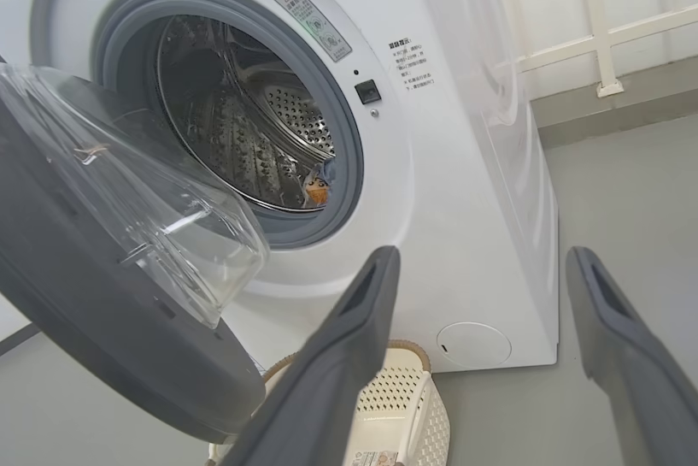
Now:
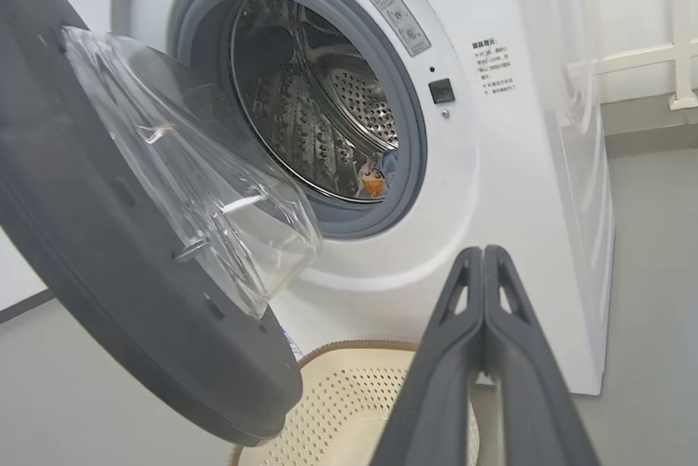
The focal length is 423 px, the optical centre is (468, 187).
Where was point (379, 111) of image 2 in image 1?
[318, 124]
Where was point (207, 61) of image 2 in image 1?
[134, 88]
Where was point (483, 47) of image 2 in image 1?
[399, 46]
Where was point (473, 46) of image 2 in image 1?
[390, 46]
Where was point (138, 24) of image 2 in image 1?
[60, 55]
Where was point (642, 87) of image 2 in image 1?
[571, 80]
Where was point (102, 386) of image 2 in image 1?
[58, 441]
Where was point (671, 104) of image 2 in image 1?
[599, 92]
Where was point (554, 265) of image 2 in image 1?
[495, 244]
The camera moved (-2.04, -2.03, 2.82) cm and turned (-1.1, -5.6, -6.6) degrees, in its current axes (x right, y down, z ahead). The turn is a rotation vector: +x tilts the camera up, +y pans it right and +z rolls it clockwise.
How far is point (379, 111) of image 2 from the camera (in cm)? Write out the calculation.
Same point in image 1: (318, 124)
Lens distortion: small
Corrected for the turn = (318, 124) rotated by (1.1, 5.6, 6.6) degrees = (371, 103)
Disparity in x = 371 - 379 = -8 px, too small to triangulate
Estimated depth ≈ 73.9 cm
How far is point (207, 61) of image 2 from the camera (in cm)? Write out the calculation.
Same point in image 1: (134, 88)
Lens distortion: too large to triangulate
Estimated depth ≈ 46.2 cm
